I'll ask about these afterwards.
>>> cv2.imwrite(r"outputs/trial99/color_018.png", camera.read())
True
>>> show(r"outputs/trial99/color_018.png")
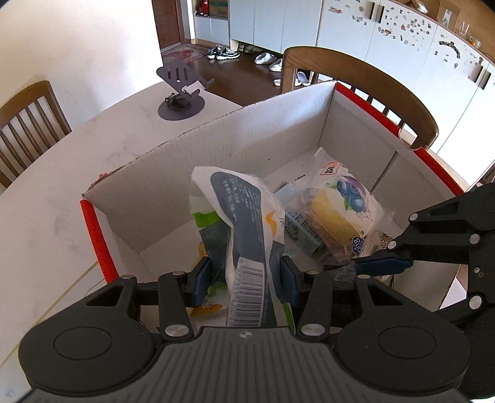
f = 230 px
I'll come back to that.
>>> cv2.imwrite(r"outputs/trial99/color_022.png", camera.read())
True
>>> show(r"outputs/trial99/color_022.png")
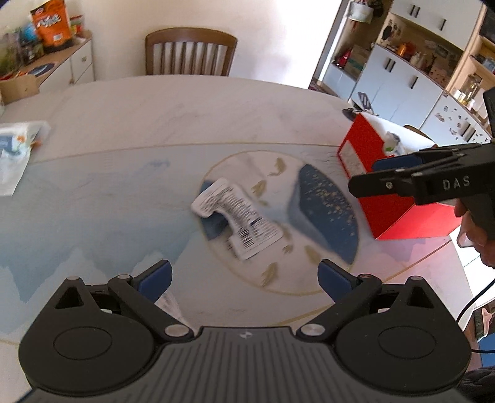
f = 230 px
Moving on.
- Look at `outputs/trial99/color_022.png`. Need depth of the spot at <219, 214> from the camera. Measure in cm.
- 29.7cm
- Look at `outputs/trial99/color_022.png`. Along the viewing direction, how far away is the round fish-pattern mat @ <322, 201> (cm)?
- 35.3cm
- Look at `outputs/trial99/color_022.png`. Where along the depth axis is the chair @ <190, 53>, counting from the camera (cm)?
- 98.9cm
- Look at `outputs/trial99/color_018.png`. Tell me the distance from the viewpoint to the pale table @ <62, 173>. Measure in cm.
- 29.4cm
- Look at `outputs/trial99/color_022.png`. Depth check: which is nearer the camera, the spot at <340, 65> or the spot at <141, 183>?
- The spot at <141, 183>
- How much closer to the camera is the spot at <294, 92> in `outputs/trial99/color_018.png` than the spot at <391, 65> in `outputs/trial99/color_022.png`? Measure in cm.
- 151.4cm
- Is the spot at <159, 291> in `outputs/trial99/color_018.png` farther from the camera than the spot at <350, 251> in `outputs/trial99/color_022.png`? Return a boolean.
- False
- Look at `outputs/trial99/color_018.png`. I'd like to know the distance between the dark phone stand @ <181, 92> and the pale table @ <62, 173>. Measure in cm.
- 23.9cm
